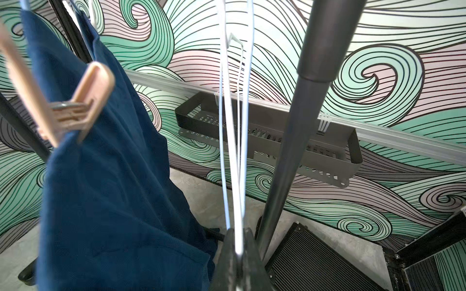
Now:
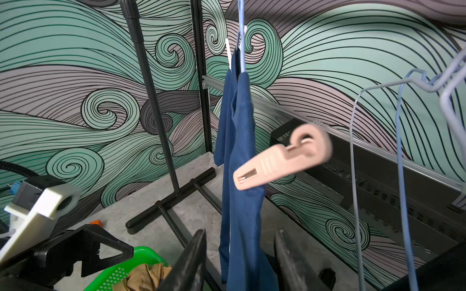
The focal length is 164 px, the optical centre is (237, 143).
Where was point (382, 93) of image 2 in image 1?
[260, 53]
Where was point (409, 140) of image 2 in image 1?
[287, 89]
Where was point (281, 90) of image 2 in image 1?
[181, 65]
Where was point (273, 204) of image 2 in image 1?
[210, 182]
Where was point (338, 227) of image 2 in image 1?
[264, 179]
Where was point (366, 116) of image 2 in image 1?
[255, 76]
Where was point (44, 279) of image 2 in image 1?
moved
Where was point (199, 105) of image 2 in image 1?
hidden
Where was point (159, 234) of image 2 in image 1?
hidden
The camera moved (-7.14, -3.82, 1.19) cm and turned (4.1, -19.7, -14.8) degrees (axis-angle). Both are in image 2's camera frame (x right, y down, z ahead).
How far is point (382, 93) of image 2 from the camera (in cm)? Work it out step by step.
Match in image 1: (260, 53)
Lens distortion: small, but non-square pixels can throw off triangulation
Depth ~ 33.3 cm
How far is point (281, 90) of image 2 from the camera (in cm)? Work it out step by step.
Match in image 1: (181, 65)
Lens distortion: small, but non-square pixels can throw off triangulation
Depth ~ 49.9 cm
